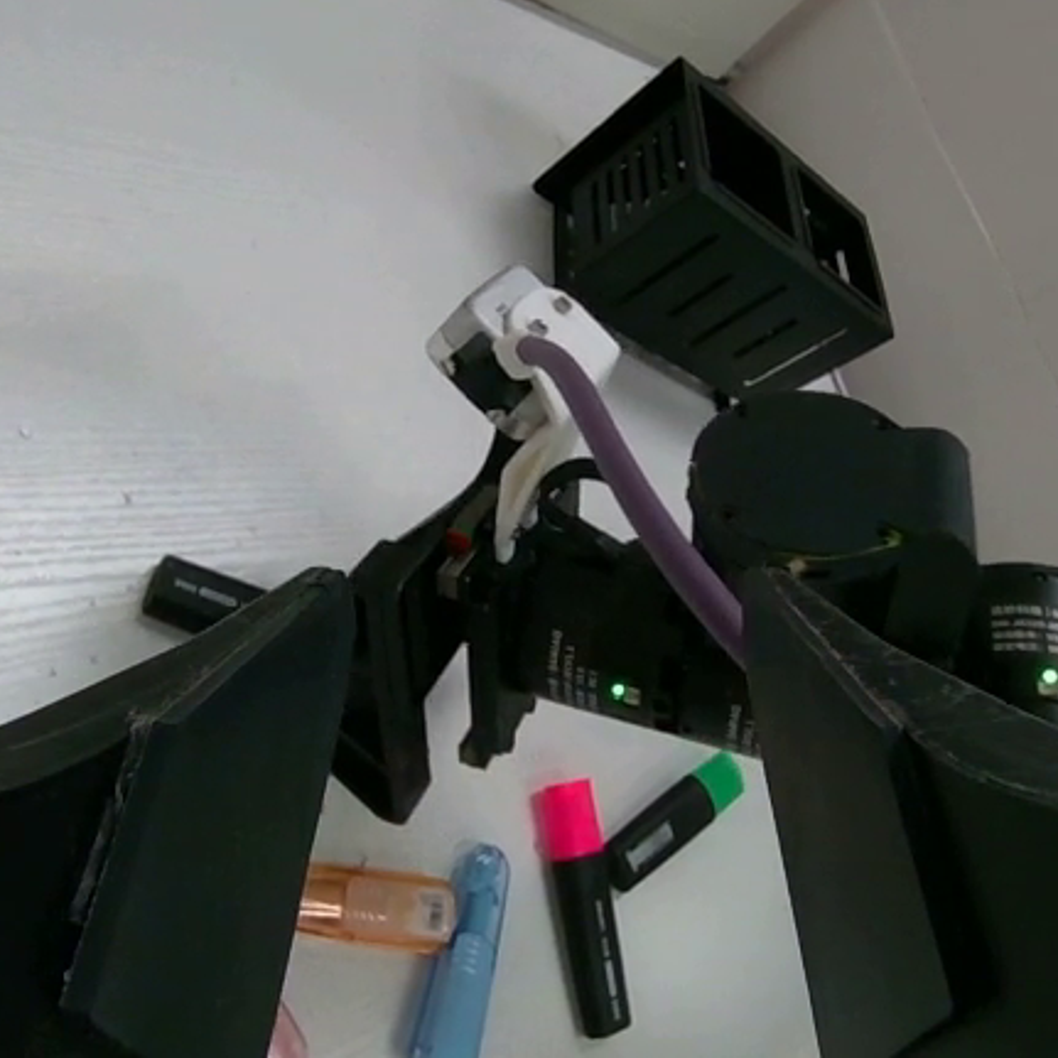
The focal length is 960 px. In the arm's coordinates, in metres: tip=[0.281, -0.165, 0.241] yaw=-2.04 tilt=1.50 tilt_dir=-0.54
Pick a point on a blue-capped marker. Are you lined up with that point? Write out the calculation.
Blue-capped marker: pixel (452, 1022)
Spot straight below the gripper: (60, 842)
Offset right in the image ≈ 0.146 m
Offset up in the image ≈ -0.043 m
Image right, in the arm's axes = (cos(yaw), sin(yaw)) = (cos(-2.04), sin(-2.04)) = (-0.452, -0.892)
Image up, in the arm's axes = (-sin(yaw), cos(yaw)) = (0.892, -0.452)
Move = offset right × image right + offset up × image up = 0.146 × (-0.452, -0.892) + (-0.043) × (0.892, -0.452) = (-0.104, -0.111) m
Target = tip + move = (0.281, -0.165) + (-0.104, -0.111) = (0.177, -0.276) m
Distance to move = √((-0.104)² + (-0.111)²) = 0.152 m
Lined up (within 0.02 m)? 0.152 ≥ 0.02, so no
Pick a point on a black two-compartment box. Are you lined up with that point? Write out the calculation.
Black two-compartment box: pixel (703, 241)
Spot straight below the gripper: (60, 842)
Offset right in the image ≈ 0.207 m
Offset up in the image ≈ 0.324 m
Image right, in the arm's axes = (cos(yaw), sin(yaw)) = (cos(-2.04), sin(-2.04)) = (-0.452, -0.892)
Image up, in the arm's axes = (-sin(yaw), cos(yaw)) = (0.892, -0.452)
Move = offset right × image right + offset up × image up = 0.207 × (-0.452, -0.892) + 0.324 × (0.892, -0.452) = (0.195, -0.331) m
Target = tip + move = (0.281, -0.165) + (0.195, -0.331) = (0.476, -0.496) m
Distance to move = √(0.195² + (-0.331)²) = 0.384 m
Lined up (within 0.02 m)? 0.384 ≥ 0.02, so no
